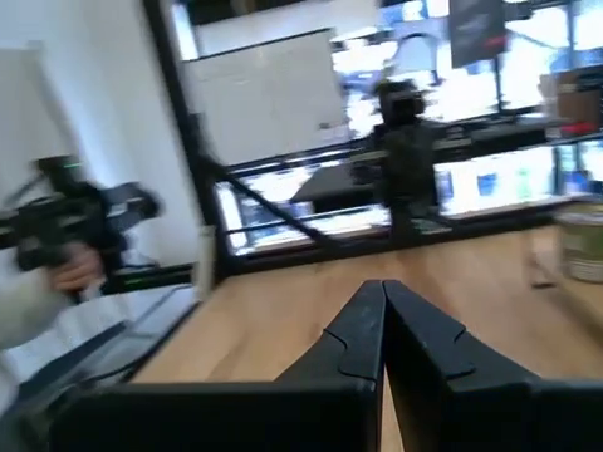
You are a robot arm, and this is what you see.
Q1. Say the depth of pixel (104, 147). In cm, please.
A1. Its depth is about 222.3 cm.

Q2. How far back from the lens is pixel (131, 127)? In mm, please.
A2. It's 2385 mm away.

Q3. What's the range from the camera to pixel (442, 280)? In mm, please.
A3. 554 mm or so.

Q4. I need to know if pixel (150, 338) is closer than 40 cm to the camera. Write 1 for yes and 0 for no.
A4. 0

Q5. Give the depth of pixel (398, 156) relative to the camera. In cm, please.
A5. 53.9 cm or so.

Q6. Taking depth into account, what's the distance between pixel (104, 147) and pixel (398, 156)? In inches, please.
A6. About 80.9 in apart.

